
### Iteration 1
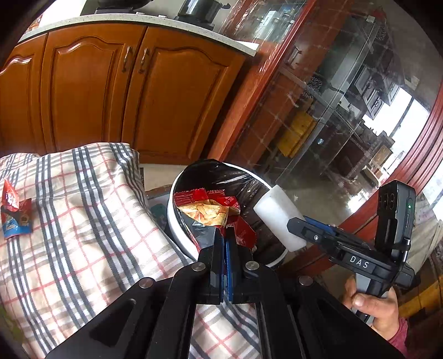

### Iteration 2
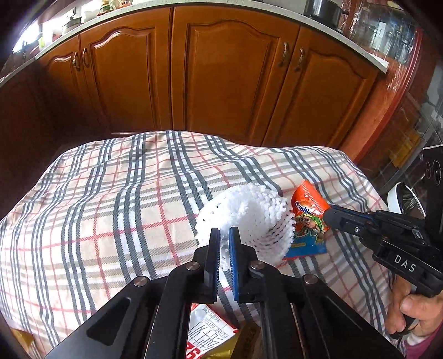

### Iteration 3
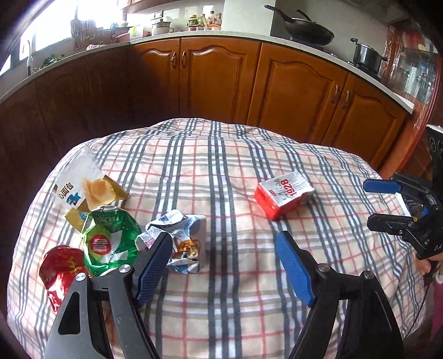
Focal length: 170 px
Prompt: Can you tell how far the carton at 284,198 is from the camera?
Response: around 0.221m

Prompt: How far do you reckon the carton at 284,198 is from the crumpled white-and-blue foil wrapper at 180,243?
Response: around 0.146m

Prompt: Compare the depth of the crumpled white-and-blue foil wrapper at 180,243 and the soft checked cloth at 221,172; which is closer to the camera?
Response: the crumpled white-and-blue foil wrapper

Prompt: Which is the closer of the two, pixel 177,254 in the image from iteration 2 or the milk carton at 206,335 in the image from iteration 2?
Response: the milk carton at 206,335 in the image from iteration 2

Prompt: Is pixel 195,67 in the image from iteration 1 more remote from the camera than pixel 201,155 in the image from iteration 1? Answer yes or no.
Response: no

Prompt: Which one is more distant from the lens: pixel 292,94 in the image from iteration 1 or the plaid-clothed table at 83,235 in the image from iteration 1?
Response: pixel 292,94 in the image from iteration 1

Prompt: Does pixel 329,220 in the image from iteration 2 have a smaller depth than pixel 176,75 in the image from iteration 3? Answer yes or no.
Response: yes

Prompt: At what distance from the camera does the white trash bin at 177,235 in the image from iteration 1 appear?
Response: around 0.179m

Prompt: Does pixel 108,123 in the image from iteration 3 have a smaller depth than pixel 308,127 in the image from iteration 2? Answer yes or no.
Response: no

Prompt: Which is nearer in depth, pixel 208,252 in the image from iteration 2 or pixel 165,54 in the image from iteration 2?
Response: pixel 208,252 in the image from iteration 2

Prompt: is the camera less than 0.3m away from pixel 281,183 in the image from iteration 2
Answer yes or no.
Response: yes

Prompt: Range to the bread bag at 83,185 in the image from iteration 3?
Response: around 0.162m

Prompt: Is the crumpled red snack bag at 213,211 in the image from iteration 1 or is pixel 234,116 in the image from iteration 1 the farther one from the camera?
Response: pixel 234,116 in the image from iteration 1

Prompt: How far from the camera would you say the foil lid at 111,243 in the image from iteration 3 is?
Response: around 0.150m

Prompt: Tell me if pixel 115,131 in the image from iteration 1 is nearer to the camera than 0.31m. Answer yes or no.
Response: no

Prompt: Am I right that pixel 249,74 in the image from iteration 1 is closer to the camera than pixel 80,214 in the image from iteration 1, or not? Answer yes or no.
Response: no

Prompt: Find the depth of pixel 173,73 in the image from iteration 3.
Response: around 0.838m

